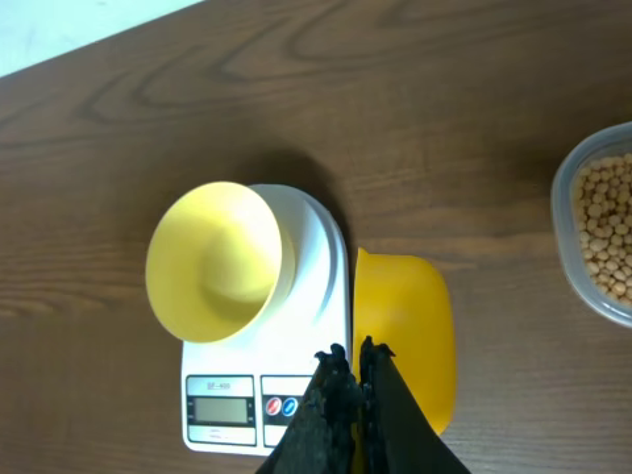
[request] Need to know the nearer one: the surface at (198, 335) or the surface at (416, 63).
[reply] The surface at (198, 335).
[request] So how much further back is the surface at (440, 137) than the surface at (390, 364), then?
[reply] About 10.5 inches.
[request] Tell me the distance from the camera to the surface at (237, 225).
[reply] About 14.0 inches.
